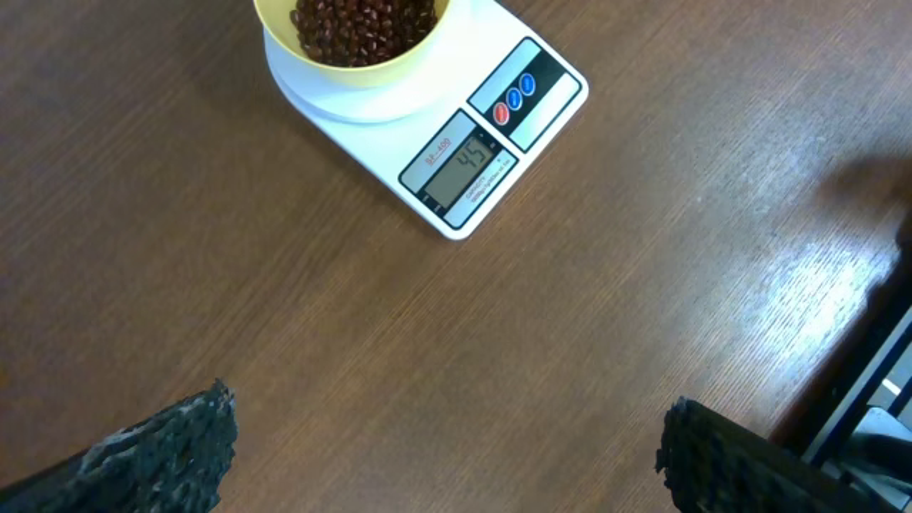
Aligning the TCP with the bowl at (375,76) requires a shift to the left.
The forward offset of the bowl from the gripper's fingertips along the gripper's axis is 22 cm.
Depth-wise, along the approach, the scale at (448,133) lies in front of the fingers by 25 cm.
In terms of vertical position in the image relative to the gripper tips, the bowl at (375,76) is further up.
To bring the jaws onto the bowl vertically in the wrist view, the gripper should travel 5 cm up.
